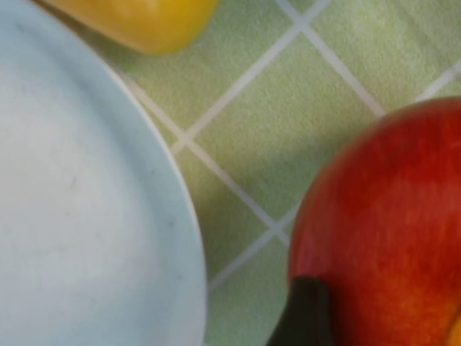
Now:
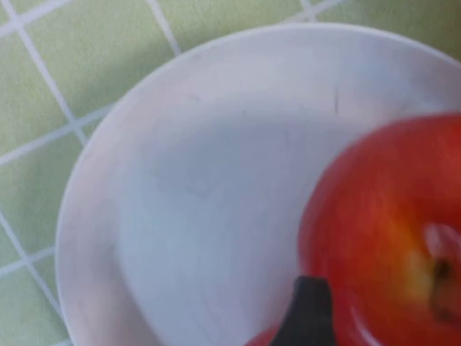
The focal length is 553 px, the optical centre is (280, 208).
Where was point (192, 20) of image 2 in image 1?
out of view
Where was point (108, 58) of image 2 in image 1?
out of view
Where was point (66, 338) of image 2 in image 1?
out of view
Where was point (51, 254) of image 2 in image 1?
out of view
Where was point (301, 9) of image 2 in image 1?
out of view
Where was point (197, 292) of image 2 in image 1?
out of view
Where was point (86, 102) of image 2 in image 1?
out of view
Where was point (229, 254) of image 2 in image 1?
out of view
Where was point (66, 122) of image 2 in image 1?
out of view
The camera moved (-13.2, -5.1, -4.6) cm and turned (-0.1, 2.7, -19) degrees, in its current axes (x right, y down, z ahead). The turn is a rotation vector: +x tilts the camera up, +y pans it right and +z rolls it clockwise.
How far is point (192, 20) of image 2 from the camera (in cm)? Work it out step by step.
Match in image 1: out of view, so can't triangulate
Depth by eye ≈ 19.9 cm
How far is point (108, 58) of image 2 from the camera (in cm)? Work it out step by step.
Match in image 1: out of view, so can't triangulate
Depth by eye ≈ 20.6 cm
